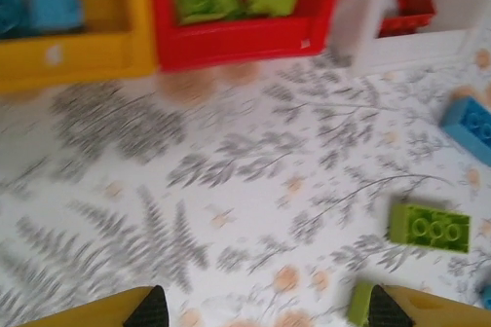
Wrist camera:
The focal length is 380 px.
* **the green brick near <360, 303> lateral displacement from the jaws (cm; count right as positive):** +7
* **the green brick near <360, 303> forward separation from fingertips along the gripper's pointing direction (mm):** 137
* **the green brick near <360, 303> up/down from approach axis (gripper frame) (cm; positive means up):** -14
